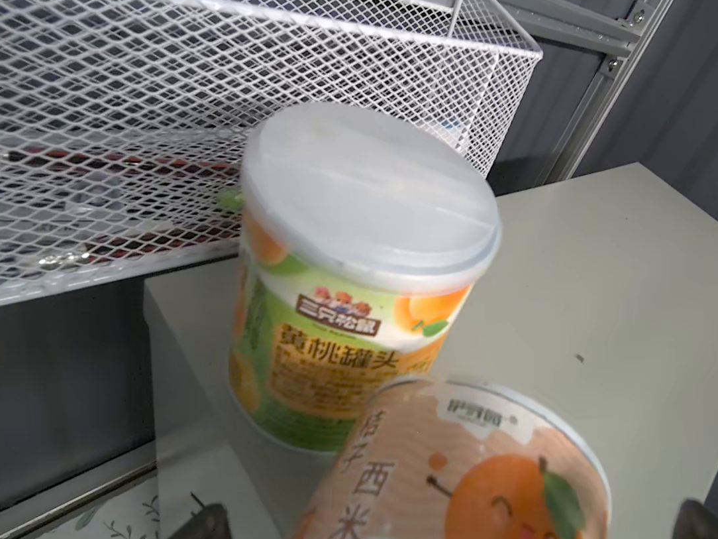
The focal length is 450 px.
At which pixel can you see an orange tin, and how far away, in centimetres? (514, 534), 7.7 centimeters
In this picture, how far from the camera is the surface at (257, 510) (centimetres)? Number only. 15.4
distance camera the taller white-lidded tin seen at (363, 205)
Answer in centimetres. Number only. 11.6
